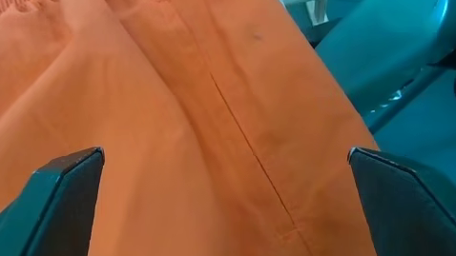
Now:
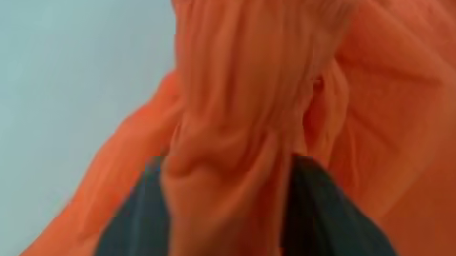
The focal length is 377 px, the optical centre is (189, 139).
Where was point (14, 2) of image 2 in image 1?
out of view
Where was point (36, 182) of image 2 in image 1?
out of view
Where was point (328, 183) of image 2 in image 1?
on the gripper
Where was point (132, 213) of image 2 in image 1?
on the gripper
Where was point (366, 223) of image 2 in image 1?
on the gripper
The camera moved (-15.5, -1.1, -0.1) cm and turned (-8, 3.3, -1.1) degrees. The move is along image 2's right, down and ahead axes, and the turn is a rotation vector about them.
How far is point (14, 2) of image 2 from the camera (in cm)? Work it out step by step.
In image 1: out of view, so can't triangulate
Depth ≈ 25.8 cm
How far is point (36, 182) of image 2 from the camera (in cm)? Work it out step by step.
In image 1: out of view, so can't triangulate
Depth ≈ 21.3 cm
